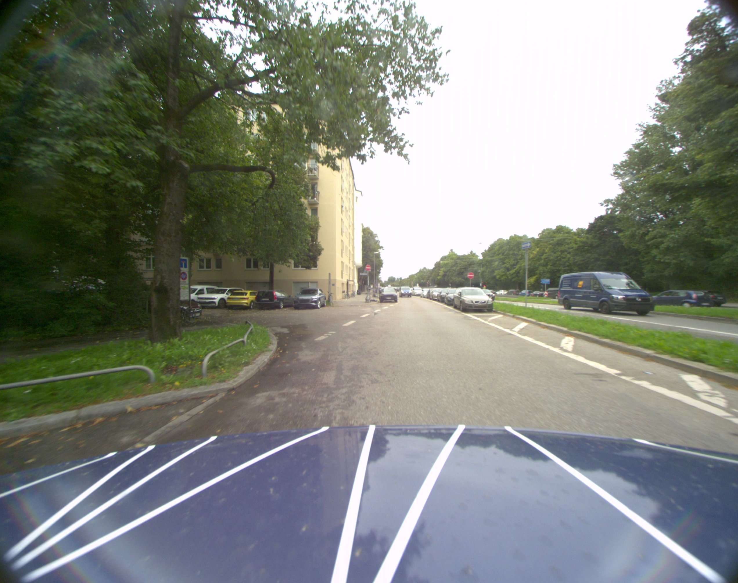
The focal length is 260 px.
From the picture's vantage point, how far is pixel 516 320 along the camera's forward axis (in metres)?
11.4

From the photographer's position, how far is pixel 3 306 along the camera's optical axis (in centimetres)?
736

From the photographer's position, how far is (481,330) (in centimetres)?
926

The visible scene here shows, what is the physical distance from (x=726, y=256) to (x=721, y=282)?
530 centimetres

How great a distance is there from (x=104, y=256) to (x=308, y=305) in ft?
36.9

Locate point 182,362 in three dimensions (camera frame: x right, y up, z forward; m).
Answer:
(-3.63, -1.38, 5.20)

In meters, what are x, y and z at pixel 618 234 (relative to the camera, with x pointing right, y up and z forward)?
(42.00, 9.65, 44.00)

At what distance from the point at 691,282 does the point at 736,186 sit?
34748 mm

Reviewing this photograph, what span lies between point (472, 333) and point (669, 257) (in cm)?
4211

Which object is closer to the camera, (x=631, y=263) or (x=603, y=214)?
(x=631, y=263)

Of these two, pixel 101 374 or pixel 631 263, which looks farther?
pixel 631 263

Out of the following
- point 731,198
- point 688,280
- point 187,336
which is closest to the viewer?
point 187,336

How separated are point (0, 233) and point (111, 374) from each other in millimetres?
7195

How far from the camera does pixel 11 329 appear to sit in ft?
25.7

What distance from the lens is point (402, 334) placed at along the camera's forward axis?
28.7 ft

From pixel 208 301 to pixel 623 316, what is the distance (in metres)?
26.0

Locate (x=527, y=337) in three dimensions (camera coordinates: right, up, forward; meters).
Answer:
(4.78, -1.38, 7.87)

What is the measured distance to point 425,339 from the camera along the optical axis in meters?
8.00

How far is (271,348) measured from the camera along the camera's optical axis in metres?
7.11

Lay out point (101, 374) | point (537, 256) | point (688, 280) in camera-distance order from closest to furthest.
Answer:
1. point (101, 374)
2. point (688, 280)
3. point (537, 256)

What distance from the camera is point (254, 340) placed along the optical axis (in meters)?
7.44

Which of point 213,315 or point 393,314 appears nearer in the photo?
point 393,314

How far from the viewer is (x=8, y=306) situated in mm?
7434
